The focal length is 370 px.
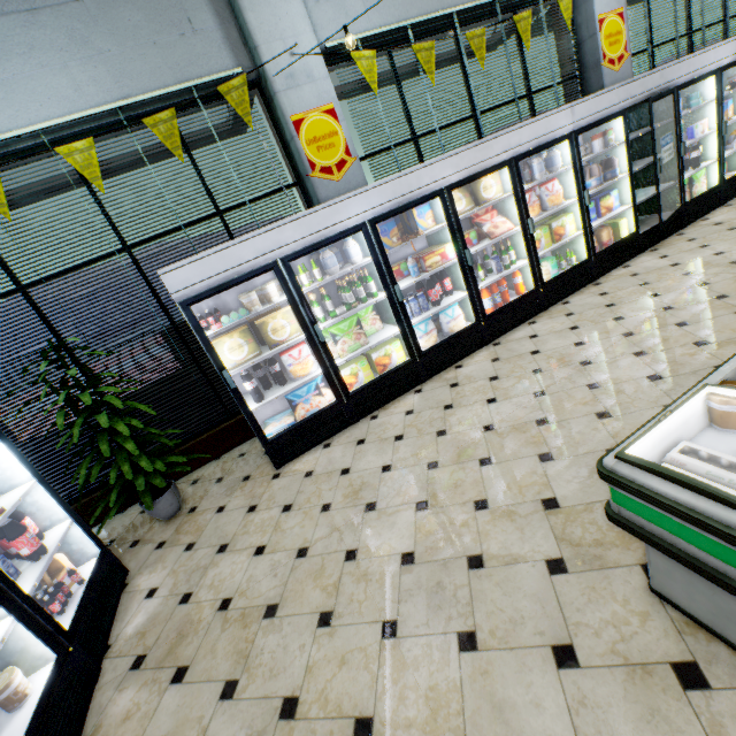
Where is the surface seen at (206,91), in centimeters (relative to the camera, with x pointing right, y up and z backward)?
(-173, 296, -394)

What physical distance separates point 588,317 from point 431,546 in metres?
3.48

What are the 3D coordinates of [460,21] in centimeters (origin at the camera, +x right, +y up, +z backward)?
(122, 456, -484)

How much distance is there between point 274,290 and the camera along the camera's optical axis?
149 inches

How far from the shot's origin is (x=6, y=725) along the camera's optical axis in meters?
2.10

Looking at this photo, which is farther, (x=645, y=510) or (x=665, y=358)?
(x=665, y=358)

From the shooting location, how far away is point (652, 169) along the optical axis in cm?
585

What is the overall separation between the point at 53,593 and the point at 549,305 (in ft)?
19.7

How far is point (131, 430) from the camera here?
4086 mm

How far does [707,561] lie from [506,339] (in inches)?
144

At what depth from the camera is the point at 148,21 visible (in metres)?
3.75

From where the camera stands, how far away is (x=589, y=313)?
452 cm

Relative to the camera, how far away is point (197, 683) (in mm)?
2211

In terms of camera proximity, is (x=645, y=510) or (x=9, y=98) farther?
(x=9, y=98)

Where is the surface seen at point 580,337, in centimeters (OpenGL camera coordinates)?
(236, 34, -409)

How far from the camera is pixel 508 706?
158cm

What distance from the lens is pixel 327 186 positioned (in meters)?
4.50

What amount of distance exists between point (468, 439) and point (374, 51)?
15.1 ft

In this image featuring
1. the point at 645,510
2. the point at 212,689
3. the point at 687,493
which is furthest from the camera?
the point at 212,689

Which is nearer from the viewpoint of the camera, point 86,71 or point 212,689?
point 212,689

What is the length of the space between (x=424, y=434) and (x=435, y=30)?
5371mm

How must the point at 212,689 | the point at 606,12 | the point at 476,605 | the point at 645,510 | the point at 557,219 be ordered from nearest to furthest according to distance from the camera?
the point at 645,510 → the point at 476,605 → the point at 212,689 → the point at 557,219 → the point at 606,12

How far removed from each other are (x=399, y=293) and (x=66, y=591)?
3977 millimetres
